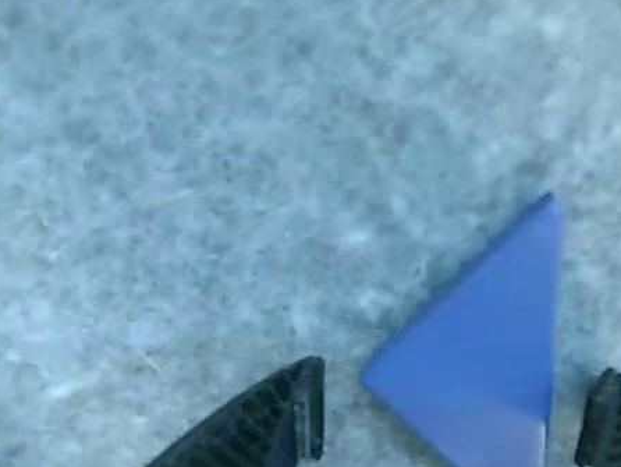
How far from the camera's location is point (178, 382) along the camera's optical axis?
127 millimetres

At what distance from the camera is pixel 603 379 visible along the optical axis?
0.356ft

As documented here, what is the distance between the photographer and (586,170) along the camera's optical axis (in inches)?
4.18

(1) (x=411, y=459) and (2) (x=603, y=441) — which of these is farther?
(1) (x=411, y=459)

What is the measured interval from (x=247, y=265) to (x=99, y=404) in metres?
0.045

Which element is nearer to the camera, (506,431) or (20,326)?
(506,431)

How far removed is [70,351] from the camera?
130 mm

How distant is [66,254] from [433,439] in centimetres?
7.7

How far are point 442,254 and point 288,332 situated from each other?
1.29 inches

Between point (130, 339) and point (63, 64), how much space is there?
0.052 metres

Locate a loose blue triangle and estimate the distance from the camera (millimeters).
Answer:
(483, 358), 106 millimeters

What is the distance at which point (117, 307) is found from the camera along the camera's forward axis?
0.412 feet

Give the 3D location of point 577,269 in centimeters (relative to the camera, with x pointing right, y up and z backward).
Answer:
(4.8, -0.7, -11.0)

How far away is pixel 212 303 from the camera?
122 millimetres

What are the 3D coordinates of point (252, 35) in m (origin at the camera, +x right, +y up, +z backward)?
(-0.010, 0.034, -0.111)

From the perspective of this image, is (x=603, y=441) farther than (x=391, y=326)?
No

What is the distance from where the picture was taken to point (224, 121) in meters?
0.115

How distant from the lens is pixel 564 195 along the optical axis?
0.354 feet
